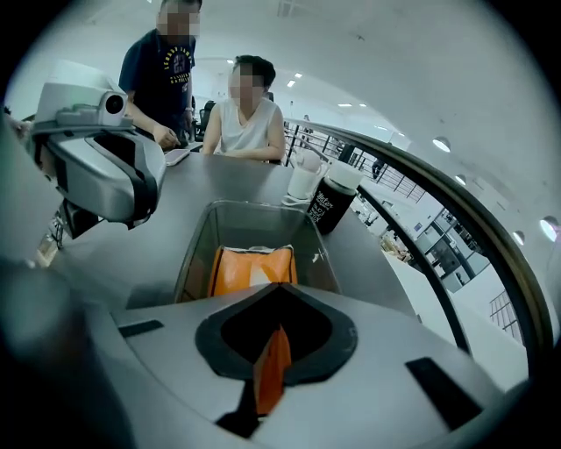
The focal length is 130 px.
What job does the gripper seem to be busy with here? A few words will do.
Picking or placing items at a bin
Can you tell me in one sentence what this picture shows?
A fisheye view from a gripper shows a see-through bin with an orange item inside on a grey table, with cups beside it and two people on the far side of a bright indoor space.
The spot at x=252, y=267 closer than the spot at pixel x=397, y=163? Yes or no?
yes
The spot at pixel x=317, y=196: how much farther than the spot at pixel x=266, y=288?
18 centimeters
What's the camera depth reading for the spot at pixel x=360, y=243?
31 centimeters
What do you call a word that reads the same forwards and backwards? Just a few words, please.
A palindrome
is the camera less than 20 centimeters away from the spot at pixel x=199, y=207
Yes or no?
no
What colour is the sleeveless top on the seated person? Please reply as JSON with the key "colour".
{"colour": "white"}
